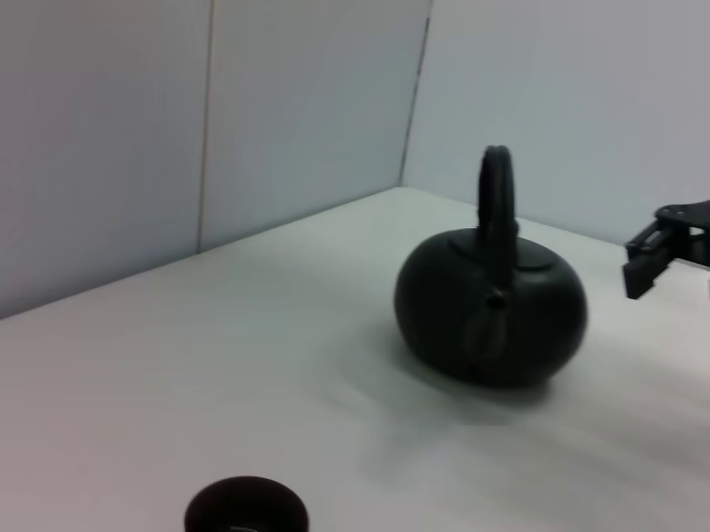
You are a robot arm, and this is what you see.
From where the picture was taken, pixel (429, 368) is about 47 cm away.
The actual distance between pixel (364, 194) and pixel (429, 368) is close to 42 cm.
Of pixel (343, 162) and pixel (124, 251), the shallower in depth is pixel (124, 251).
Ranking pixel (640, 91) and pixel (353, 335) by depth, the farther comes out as pixel (640, 91).
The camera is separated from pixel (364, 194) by 85 cm.
